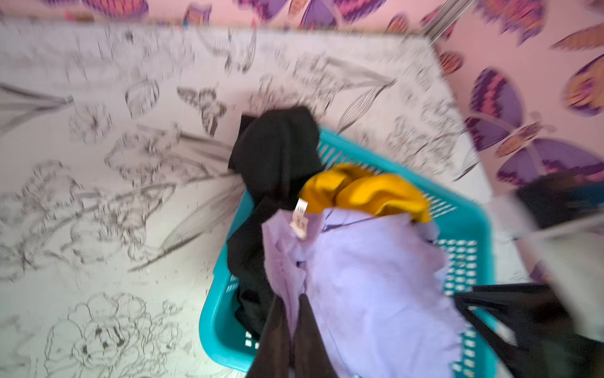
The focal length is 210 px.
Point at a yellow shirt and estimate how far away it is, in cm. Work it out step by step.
Position in the image: (375, 193)
Endpoints: (303, 185), (425, 196)
Span in pixels = sqrt((425 - 303)^2 + (196 - 185)^2) = 122 px
Real span: about 15.3 cm
Depth = focal length * real span / span in pixels = 210 * 15.3 / 122 = 26.3 cm
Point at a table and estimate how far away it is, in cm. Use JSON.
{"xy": [98, 229], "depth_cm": 27.7}
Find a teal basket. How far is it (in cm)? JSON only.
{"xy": [210, 320], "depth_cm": 20.3}
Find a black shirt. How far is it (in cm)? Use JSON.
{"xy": [277, 147], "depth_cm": 24.4}
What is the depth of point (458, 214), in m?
0.318
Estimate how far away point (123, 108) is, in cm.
32.1
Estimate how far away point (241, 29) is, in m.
0.409
